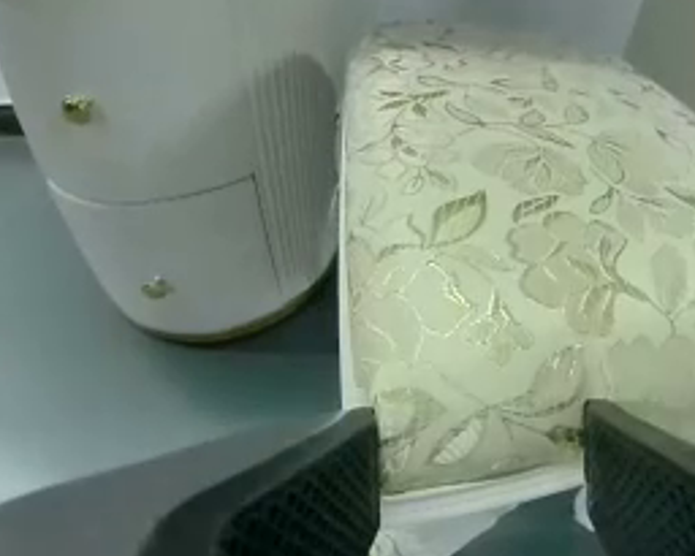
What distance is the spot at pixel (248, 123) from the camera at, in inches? 15.6 inches or so.
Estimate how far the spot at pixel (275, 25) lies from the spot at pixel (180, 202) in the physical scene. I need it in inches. About 7.8 inches, straight-line.
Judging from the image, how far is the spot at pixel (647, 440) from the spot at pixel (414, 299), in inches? They're about 2.7 inches apart.
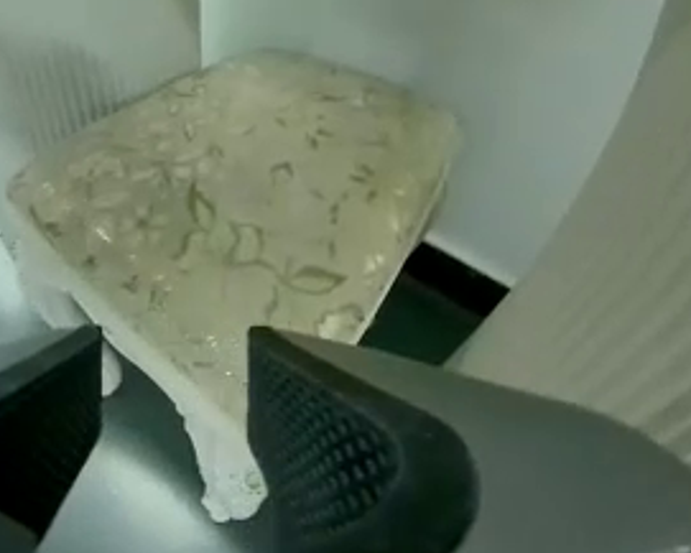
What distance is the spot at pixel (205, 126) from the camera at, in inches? 10.6 inches or so.
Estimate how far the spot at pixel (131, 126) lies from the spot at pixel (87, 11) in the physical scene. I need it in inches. About 5.3 inches, straight-line.
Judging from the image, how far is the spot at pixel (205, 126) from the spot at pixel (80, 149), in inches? They're about 4.0 inches apart.
